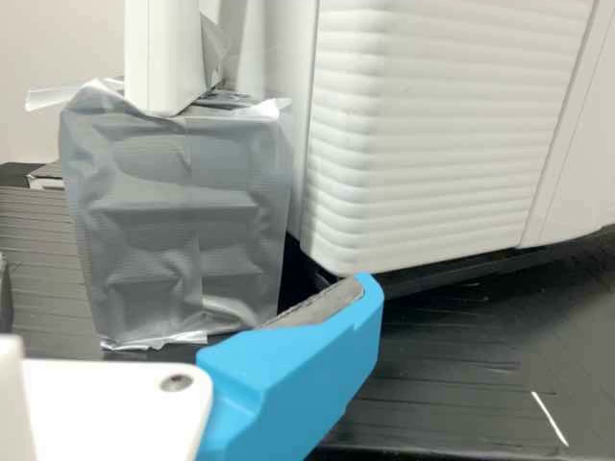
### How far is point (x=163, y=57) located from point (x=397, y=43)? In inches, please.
3.7 inches

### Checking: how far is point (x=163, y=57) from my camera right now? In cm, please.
17.4 centimetres

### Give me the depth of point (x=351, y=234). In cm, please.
19.8 centimetres

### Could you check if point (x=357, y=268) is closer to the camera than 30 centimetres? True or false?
true

